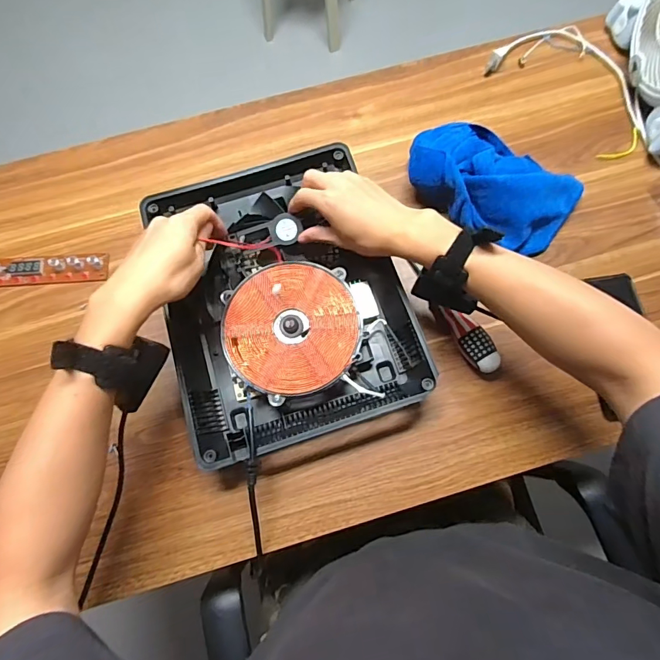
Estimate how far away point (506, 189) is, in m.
0.517
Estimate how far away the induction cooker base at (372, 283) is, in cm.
52.4
